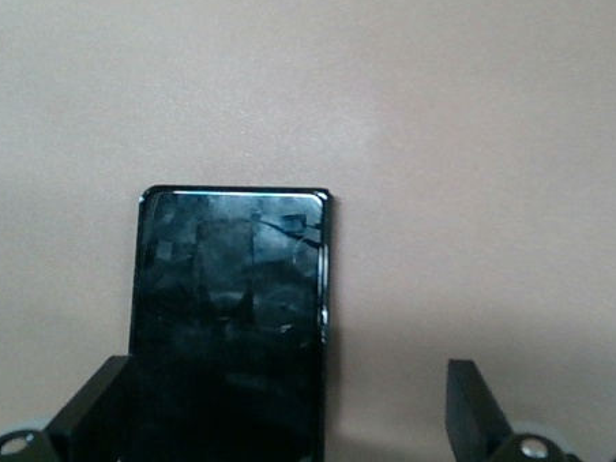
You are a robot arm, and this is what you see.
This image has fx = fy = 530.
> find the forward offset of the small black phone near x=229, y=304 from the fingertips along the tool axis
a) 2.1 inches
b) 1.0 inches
b) 1.0 inches
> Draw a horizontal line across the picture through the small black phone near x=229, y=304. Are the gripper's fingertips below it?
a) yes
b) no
a) yes
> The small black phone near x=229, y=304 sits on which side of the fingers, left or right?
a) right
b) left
b) left
